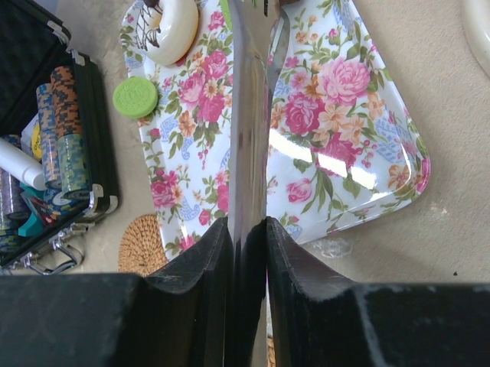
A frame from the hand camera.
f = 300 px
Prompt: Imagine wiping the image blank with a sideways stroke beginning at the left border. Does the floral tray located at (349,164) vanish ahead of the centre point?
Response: no

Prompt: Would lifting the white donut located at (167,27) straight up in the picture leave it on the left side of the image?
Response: yes

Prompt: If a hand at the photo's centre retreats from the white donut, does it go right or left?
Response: right

